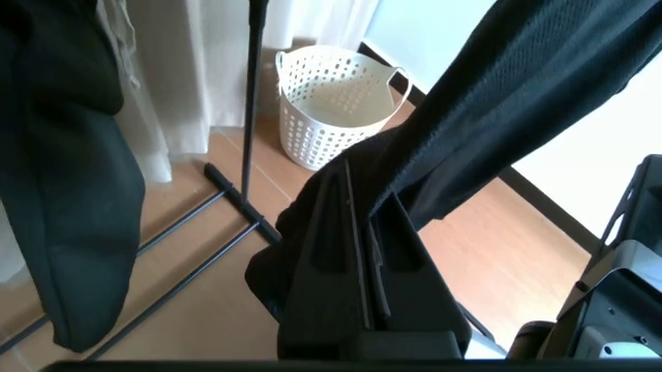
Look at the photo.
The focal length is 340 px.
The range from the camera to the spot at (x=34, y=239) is 8.4 inches.
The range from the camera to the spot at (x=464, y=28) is 50.0 inches.
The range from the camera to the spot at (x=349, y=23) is 55.9 inches.
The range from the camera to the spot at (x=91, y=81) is 7.8 inches.
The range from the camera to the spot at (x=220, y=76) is 41.7 inches.
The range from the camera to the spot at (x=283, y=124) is 45.5 inches.
